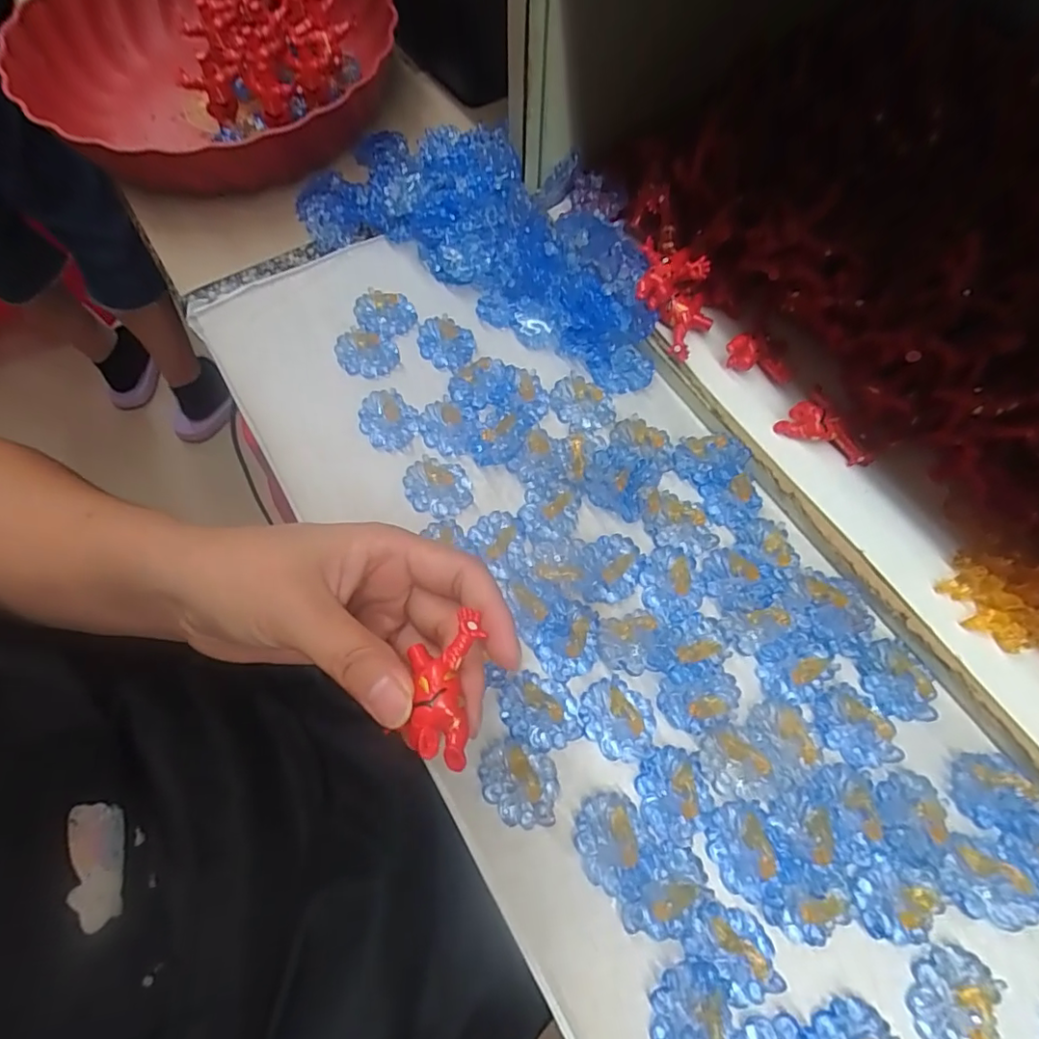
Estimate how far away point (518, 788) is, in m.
0.231
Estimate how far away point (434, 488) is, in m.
0.286
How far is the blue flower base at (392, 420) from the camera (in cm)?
30.7
